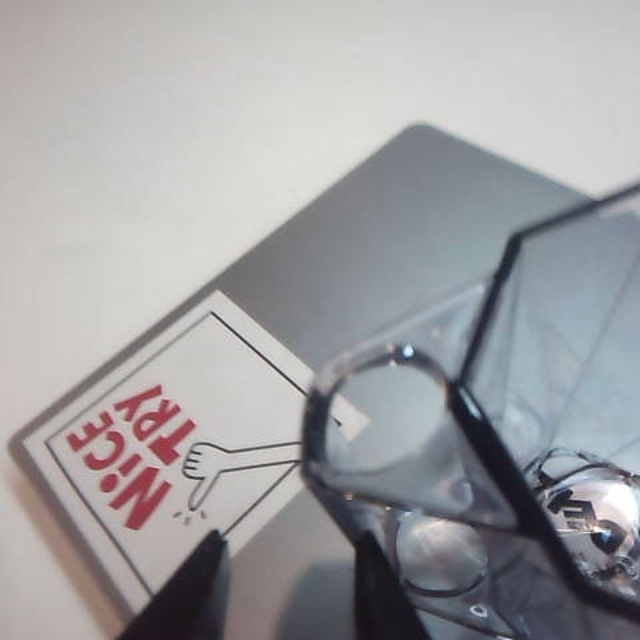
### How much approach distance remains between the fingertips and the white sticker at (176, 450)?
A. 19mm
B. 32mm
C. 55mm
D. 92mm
D.

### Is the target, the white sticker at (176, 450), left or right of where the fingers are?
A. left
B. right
A.

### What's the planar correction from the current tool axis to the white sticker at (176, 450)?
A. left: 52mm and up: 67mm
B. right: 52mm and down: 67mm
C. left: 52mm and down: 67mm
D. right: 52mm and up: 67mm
C.

